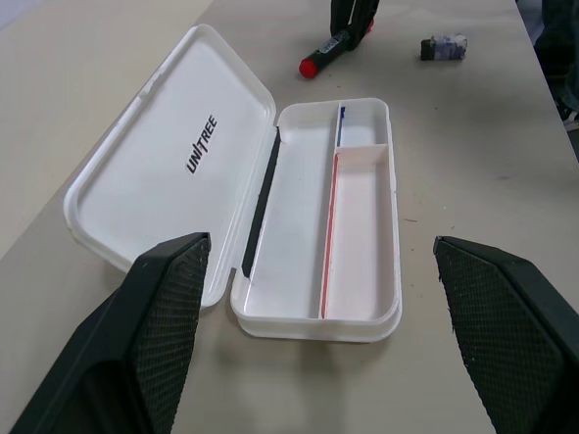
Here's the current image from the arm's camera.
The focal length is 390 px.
**Figure out whether the spot at pixel (x=221, y=208) or the spot at pixel (x=517, y=85) is nearer the camera.**
That would be the spot at pixel (x=221, y=208).

**depth from camera for the spot at pixel (x=357, y=295)
Measure in inches. Roughly is fine.**
I'd estimate 8in.

**Find the distance between the spot at pixel (x=464, y=245) and the camera. Measure in inches. Roughly is fine.**
Somewhere near 4in.

**How far is the spot at pixel (x=345, y=308) from me, looking through this camera (inches)? Roughly is fine.**
Close to 8in.

**Out of the spot at pixel (x=545, y=322) and the spot at pixel (x=137, y=119), which one is the farther away?**
The spot at pixel (x=137, y=119) sits farther back.

**Can you estimate how far the spot at pixel (x=545, y=322) is from the spot at pixel (x=221, y=208) (inches)? Roughly is fine.**
Straight line: 7in.

